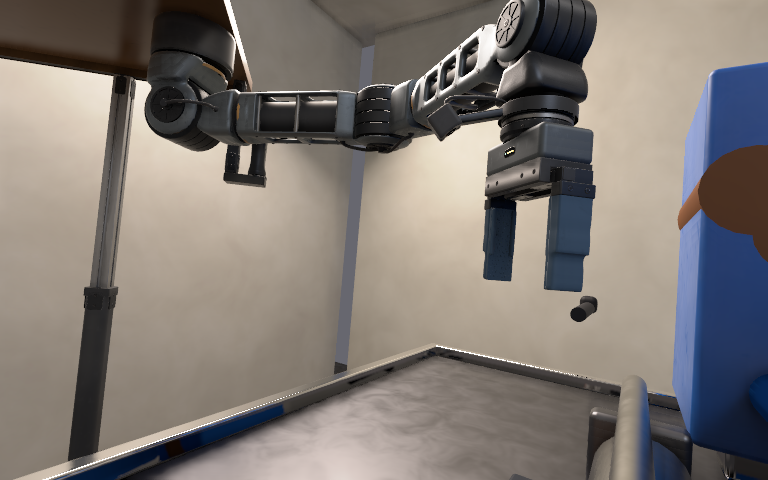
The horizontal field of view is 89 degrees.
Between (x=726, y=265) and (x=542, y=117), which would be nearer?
(x=542, y=117)

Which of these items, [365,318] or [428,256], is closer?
[428,256]

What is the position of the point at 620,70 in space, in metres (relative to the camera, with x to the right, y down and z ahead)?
(1.240, -0.889, 2.067)

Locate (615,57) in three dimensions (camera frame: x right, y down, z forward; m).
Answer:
(1.224, -0.965, 2.085)

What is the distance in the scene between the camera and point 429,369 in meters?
0.98

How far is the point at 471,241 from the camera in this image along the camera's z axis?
2.43 meters

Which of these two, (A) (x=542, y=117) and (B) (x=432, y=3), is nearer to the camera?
(A) (x=542, y=117)

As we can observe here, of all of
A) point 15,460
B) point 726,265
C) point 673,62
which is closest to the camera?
point 726,265

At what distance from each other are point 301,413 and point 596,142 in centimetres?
208.7

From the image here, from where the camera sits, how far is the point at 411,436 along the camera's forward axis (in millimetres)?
608

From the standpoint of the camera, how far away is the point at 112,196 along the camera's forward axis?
0.97 m

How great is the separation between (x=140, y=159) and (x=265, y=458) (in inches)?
67.74

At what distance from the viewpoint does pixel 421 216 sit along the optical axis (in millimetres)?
2634

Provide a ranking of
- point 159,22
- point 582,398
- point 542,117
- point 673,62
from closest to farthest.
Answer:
point 542,117 → point 159,22 → point 582,398 → point 673,62

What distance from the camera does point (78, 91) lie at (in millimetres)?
1582

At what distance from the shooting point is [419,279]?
2.61 meters

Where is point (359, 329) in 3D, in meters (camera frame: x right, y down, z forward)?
(-0.176, 0.644, 2.834)

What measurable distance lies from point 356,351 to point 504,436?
2.29 meters

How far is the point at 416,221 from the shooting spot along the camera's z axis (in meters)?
2.65

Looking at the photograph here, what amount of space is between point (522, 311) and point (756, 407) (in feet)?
6.07

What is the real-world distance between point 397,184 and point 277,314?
1185 millimetres

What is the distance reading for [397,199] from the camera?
2.75 metres

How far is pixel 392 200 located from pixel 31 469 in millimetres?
2217
